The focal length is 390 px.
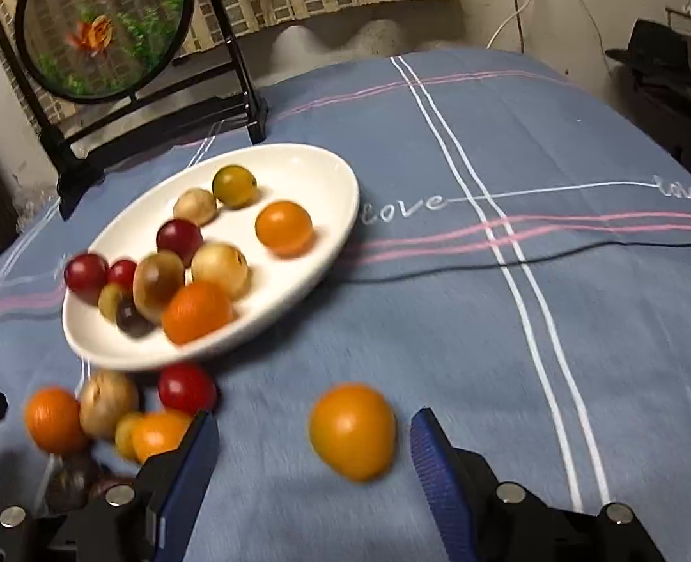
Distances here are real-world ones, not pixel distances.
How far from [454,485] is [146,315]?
0.732 feet

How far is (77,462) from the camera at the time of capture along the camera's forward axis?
16.4 cm

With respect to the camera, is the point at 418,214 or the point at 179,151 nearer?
the point at 418,214

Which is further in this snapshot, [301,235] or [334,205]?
[334,205]

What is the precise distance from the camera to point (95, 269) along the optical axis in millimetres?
266

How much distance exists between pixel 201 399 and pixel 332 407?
0.258 feet

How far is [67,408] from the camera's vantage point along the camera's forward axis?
0.185m

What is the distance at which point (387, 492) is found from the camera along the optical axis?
0.150m

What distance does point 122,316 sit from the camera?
239 mm

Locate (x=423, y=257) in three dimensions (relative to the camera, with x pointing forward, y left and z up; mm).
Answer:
(246, -49, 15)

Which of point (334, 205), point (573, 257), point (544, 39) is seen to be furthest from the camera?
point (544, 39)

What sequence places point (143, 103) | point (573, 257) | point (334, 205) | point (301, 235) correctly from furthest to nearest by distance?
point (143, 103) → point (334, 205) → point (301, 235) → point (573, 257)

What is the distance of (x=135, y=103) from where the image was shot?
48.5 cm

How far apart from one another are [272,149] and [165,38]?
0.293 metres

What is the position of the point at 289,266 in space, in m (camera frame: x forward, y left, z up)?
(0.266, 0.038, 0.010)

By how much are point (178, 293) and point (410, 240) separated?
0.495ft

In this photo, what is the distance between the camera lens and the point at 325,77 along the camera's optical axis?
0.600 m

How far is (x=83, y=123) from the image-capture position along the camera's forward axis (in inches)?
43.50

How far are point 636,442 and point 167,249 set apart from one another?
32.3 cm

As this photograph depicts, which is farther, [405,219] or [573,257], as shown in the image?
[405,219]

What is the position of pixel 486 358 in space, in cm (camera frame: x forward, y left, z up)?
(18.7, -7.1, -3.8)

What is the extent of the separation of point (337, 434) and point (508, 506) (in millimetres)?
90

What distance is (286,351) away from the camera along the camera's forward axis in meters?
0.219
